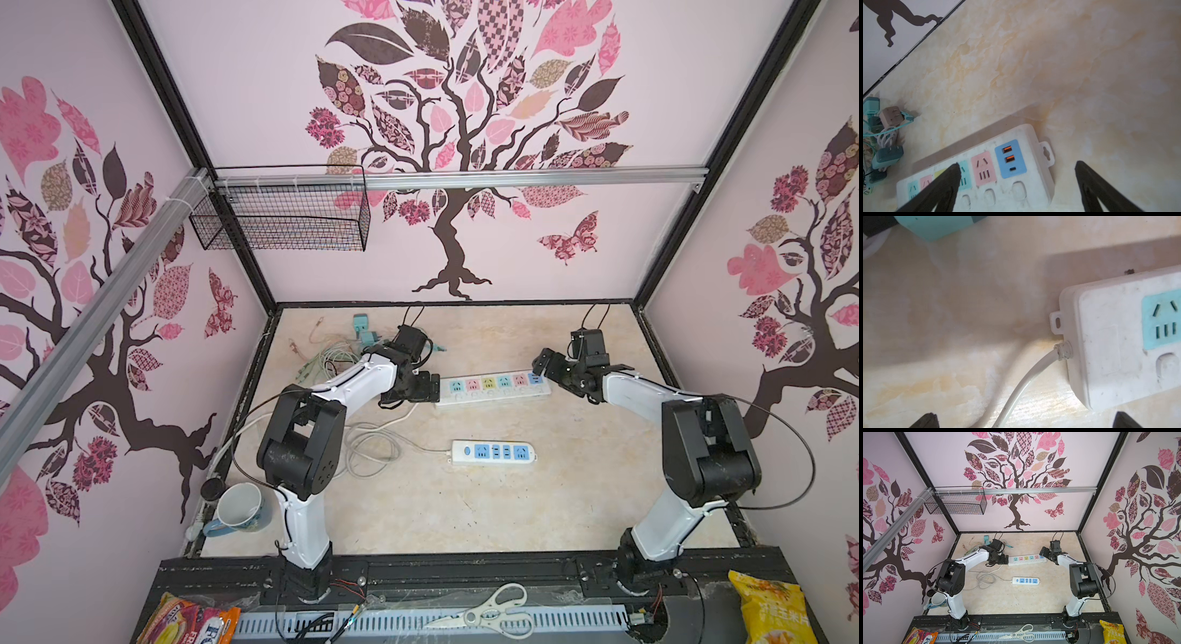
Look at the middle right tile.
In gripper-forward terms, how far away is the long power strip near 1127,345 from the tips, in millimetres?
37 millimetres
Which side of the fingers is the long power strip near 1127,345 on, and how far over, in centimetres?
right: 6.8 centimetres
